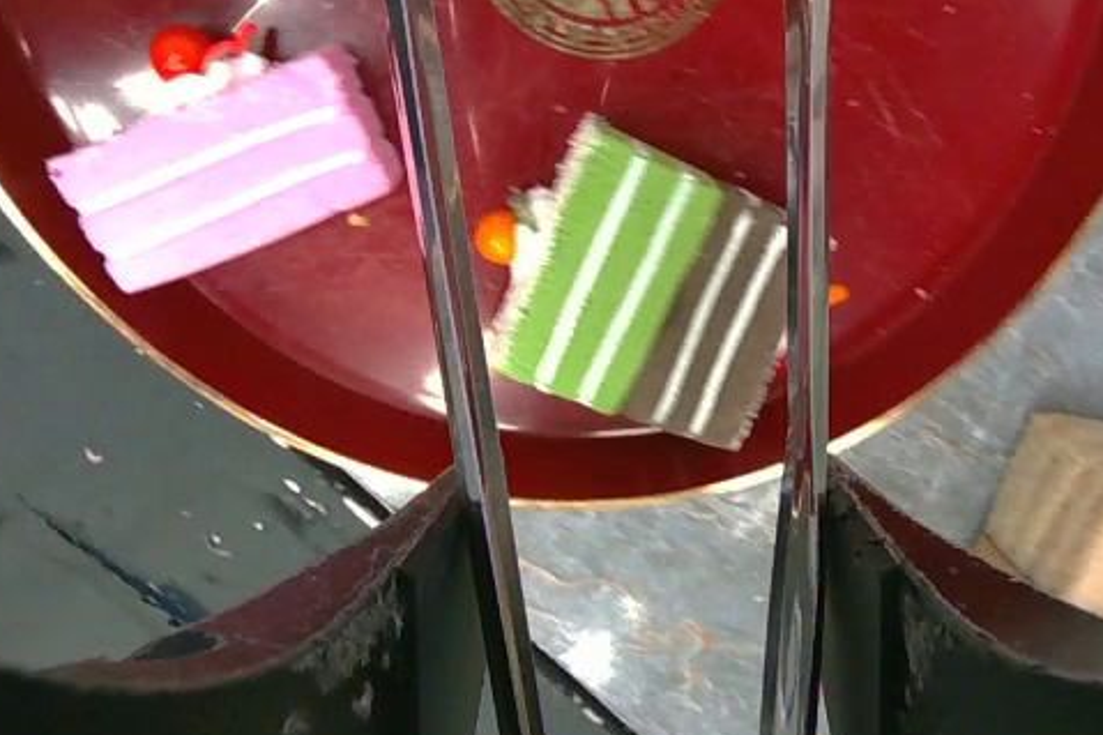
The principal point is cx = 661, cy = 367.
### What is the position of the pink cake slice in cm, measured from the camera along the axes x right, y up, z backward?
(-9.7, 4.1, -19.6)

